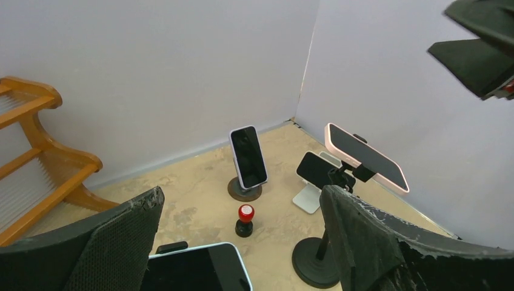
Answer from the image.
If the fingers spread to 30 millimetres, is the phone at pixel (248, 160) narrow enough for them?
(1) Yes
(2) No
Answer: 2
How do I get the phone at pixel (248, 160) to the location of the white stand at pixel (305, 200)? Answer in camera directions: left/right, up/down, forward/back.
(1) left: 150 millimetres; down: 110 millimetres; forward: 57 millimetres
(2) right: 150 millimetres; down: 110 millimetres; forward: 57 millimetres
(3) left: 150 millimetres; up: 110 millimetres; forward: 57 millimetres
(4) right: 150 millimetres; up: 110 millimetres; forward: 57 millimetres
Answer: 2
